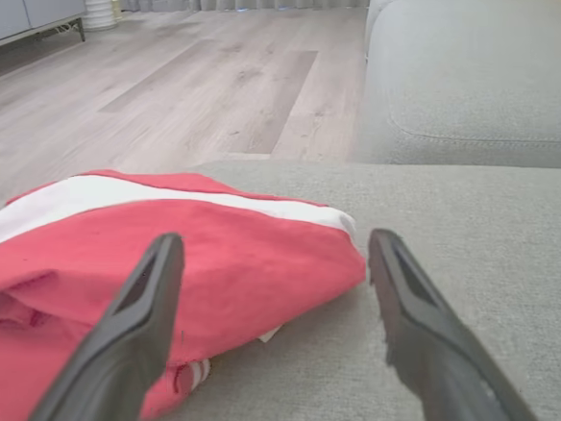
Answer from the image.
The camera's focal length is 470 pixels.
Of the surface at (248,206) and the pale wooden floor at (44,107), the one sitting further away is the pale wooden floor at (44,107).
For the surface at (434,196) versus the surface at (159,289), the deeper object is the surface at (434,196).
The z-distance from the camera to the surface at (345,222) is 279 millimeters.
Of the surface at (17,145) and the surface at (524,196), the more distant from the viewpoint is the surface at (17,145).
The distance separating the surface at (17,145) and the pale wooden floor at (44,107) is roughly 366 millimeters.
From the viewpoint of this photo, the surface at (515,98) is 618 millimeters away.
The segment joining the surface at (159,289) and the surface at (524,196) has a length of 359 millimeters.
